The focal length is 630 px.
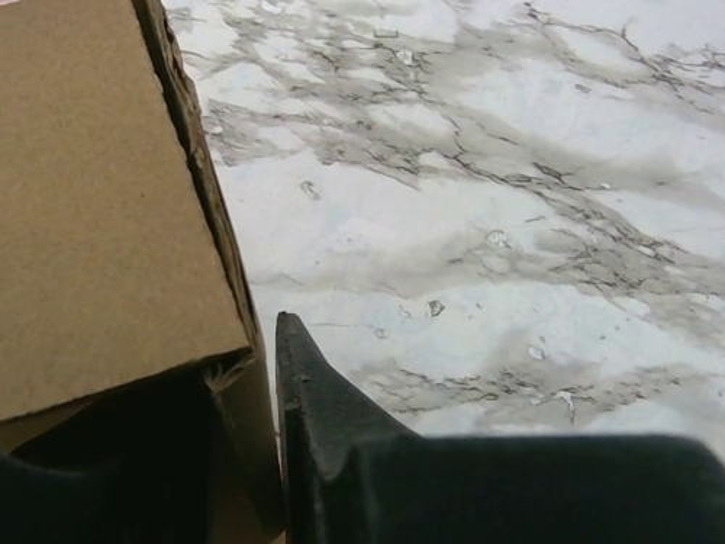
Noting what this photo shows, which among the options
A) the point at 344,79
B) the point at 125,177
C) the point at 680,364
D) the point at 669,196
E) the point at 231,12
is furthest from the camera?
the point at 231,12

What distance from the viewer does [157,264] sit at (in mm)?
55

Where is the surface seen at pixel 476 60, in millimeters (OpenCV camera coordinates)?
(59, -113, 341)

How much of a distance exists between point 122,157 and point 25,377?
0.02 meters

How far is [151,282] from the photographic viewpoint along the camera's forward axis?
0.05 meters

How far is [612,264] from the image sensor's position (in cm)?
27.9

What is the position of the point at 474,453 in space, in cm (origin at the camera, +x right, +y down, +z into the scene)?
(0.6, 0.9, 3.4)

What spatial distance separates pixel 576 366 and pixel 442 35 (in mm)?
195

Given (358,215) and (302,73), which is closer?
(358,215)

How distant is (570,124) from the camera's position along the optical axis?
320mm

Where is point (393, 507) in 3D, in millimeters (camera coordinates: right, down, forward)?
(1, 12, 32)

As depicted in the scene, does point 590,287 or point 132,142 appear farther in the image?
point 590,287

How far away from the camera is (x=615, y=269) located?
0.913 ft

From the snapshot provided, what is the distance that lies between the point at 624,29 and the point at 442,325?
21.4 cm

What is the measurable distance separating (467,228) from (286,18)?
0.17m

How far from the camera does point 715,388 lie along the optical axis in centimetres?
25.4

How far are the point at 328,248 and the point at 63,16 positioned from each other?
0.668ft

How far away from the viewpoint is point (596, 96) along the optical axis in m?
0.33

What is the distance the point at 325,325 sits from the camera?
0.838 ft

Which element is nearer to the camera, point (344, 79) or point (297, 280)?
point (297, 280)

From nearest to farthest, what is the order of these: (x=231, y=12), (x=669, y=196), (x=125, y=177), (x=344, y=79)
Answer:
(x=125, y=177) < (x=669, y=196) < (x=344, y=79) < (x=231, y=12)

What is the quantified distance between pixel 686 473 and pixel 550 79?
330 mm

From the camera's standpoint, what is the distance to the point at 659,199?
11.75 inches
